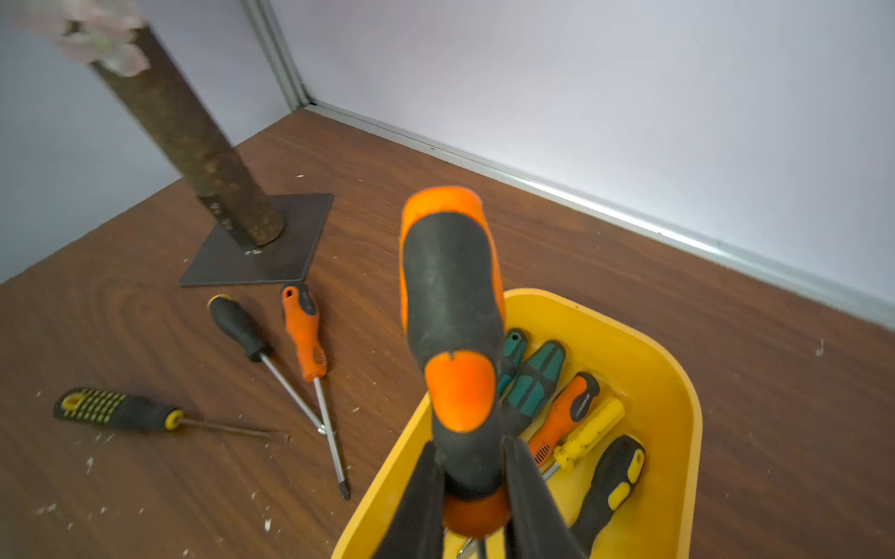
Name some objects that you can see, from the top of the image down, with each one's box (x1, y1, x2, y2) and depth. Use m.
brown metal post stand: [91, 26, 333, 286], 0.378 m
orange screwdriver: [282, 281, 350, 500], 0.307 m
yellow plastic bin: [332, 289, 702, 559], 0.240 m
black screwdriver: [207, 294, 327, 435], 0.318 m
green and black screwdriver: [496, 328, 527, 397], 0.269 m
green and black screwdriver: [501, 340, 565, 436], 0.247 m
orange screwdriver: [529, 371, 600, 468], 0.247 m
black and yellow screwdriver: [53, 387, 289, 441], 0.265 m
yellow screwdriver: [457, 397, 625, 559], 0.240 m
black and yellow screwdriver: [570, 435, 646, 556], 0.222 m

